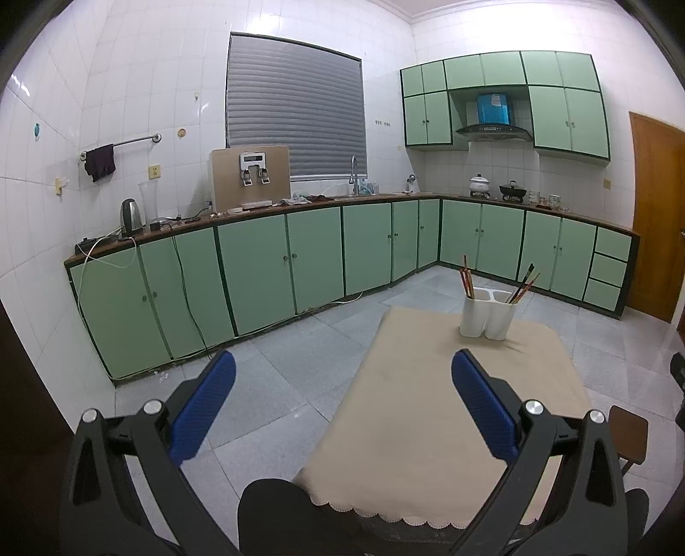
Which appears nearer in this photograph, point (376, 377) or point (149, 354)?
point (376, 377)

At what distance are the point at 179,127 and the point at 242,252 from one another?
3.524 ft

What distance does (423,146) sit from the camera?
274.6 centimetres

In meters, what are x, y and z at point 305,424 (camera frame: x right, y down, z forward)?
(-0.164, 0.606, 0.987)

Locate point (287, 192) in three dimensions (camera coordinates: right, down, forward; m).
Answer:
(-0.396, -0.617, 1.734)

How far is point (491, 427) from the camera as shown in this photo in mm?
76

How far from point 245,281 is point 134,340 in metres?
0.769

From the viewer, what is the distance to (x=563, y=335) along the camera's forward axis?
4.467 feet

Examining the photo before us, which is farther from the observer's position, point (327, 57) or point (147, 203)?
point (327, 57)

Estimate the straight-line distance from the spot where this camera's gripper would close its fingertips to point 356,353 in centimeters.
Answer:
138.2

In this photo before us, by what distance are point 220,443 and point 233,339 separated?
74.7 cm

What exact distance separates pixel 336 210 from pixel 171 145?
50.58 inches

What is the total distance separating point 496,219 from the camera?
2182 mm

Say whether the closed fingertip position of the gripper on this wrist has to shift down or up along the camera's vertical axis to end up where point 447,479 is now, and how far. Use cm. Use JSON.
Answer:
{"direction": "down", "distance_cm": 27.8}

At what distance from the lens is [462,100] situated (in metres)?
2.337

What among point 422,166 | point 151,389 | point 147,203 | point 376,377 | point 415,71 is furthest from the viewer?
point 422,166

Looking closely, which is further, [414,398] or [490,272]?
[490,272]

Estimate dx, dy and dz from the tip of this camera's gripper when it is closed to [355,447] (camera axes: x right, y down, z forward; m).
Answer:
(0.021, 0.250, 0.256)

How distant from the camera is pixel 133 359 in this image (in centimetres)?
108.5

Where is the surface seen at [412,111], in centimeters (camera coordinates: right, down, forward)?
(81.4, -200.0, 257.7)

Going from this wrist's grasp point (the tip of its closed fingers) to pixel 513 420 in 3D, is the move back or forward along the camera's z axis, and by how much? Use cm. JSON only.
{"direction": "back", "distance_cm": 6.4}

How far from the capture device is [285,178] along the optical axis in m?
1.698

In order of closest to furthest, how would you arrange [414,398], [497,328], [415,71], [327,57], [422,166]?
[414,398] < [497,328] < [327,57] < [415,71] < [422,166]

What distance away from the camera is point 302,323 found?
5.866 feet

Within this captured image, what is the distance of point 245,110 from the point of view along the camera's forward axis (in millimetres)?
1601

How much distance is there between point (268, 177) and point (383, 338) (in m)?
1.373

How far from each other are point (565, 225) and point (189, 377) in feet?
9.808
